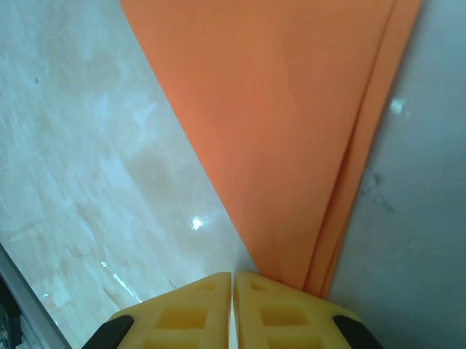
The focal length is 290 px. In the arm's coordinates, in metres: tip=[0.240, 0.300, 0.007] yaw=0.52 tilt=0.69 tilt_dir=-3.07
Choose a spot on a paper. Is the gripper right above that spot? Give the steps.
Paper: at (291, 109)
Spot straight below the gripper: (235, 285)
Error right in the picture ≈ 0.020 m
Error up in the picture ≈ 0.054 m
Picture right, in the arm's axes = (cos(yaw), sin(yaw)) = (cos(0.52), sin(0.52)) = (0.868, 0.497)
Picture up, in the arm's axes = (-sin(yaw), cos(yaw)) = (-0.497, 0.868)
Move = error right × picture right + error up × picture up = 0.020 × (0.868, 0.497) + 0.054 × (-0.497, 0.868) = (-0.009, 0.057) m
Goal = tip + move = (0.240, 0.300) + (-0.009, 0.057) = (0.231, 0.357) m
Length of the move = √((-0.009)² + 0.057²) = 0.058 m
Lined up (within 0.02 m)? 0.058 ≥ 0.02, so no
